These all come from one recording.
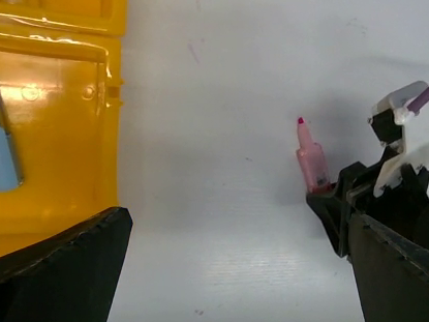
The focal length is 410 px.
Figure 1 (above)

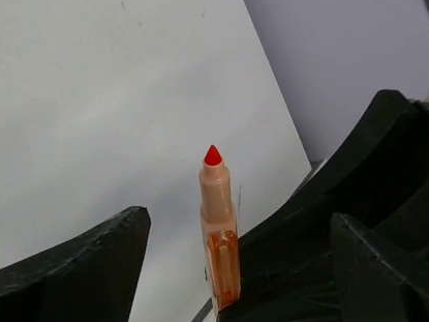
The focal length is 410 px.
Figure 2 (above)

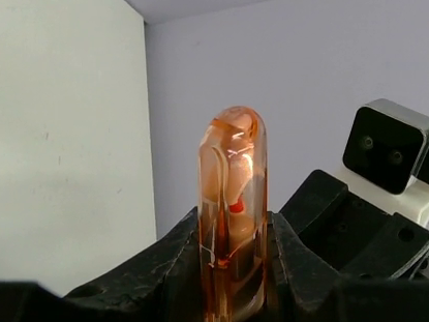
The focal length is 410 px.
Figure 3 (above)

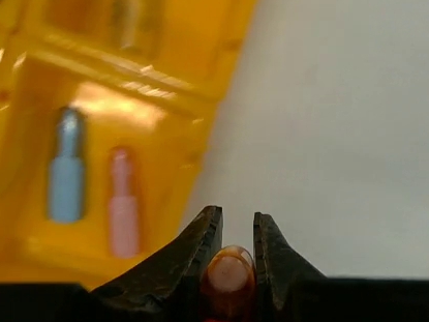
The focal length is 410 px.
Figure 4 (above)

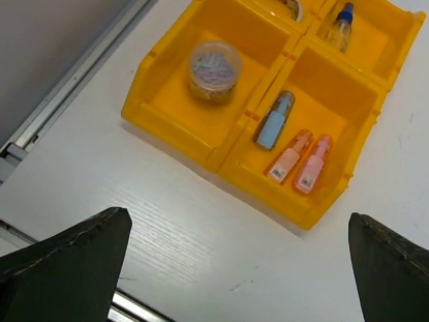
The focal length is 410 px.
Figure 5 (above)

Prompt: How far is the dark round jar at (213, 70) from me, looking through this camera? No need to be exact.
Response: Somewhere near 45 centimeters.

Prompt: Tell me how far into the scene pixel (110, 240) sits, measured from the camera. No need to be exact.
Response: Around 14 centimeters.

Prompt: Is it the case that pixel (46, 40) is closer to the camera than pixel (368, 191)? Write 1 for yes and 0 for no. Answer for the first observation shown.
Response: 1

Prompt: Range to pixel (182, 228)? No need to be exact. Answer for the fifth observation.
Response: Maybe 44 centimeters.

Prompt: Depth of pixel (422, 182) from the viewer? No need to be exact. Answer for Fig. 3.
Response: The depth is 22 centimeters.

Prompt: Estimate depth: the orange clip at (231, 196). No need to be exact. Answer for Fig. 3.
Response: Roughly 11 centimeters from the viewpoint.

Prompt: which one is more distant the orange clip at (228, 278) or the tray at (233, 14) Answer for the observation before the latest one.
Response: The tray, I'd say.

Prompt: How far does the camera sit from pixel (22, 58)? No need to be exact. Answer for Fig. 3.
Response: The depth is 53 centimeters.

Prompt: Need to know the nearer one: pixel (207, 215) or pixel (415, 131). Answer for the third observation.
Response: That would be pixel (207, 215).

